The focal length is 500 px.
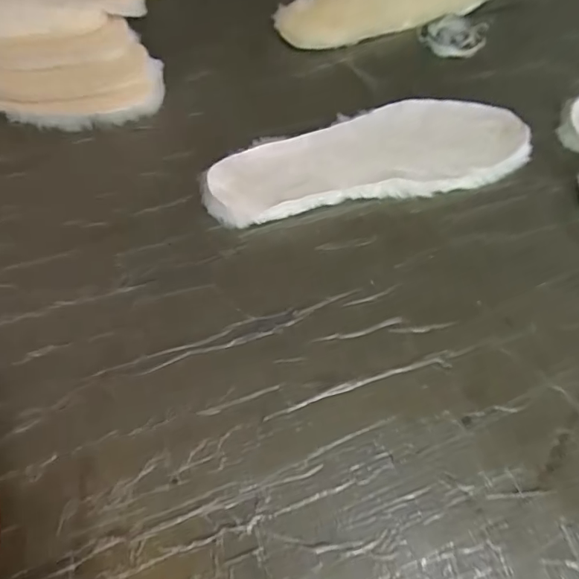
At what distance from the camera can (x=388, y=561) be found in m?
0.288

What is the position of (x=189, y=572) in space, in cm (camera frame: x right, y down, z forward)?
(-5.6, 16.0, 28.0)

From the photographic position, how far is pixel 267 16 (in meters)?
0.505

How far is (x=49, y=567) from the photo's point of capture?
10.90 inches

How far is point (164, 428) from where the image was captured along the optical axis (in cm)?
31.9

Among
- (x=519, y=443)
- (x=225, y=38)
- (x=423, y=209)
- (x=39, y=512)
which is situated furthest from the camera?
(x=225, y=38)

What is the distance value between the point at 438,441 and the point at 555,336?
0.404ft

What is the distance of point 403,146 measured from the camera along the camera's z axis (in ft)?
1.410

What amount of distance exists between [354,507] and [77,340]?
214 millimetres

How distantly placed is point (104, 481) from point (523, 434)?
0.877 feet

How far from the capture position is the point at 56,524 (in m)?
0.288

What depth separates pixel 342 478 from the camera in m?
0.308

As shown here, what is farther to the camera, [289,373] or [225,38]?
[225,38]

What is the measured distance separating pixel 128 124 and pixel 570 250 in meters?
0.389

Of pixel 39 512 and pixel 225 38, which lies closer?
pixel 39 512

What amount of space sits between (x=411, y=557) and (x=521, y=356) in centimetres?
15.6

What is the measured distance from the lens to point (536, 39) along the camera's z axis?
50.6 cm

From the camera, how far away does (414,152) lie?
0.428 metres

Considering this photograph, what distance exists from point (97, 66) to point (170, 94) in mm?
68

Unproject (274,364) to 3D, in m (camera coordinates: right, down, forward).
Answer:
(-0.010, 0.052, 0.343)

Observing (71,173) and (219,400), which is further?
(71,173)

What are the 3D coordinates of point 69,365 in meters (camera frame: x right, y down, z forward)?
(-0.148, 0.051, 0.335)

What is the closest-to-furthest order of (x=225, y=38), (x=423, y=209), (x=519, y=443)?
1. (x=519, y=443)
2. (x=423, y=209)
3. (x=225, y=38)
